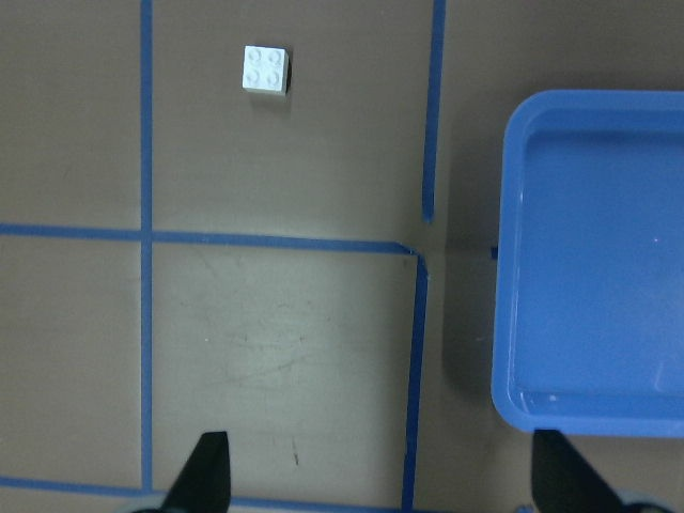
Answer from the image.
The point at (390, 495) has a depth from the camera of 0.448 m.
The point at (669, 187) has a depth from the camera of 0.401 m.
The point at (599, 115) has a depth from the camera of 0.383 m.
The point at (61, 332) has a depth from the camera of 0.446 m.
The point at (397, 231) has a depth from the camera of 0.419 m.
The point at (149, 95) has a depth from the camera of 0.416 m.
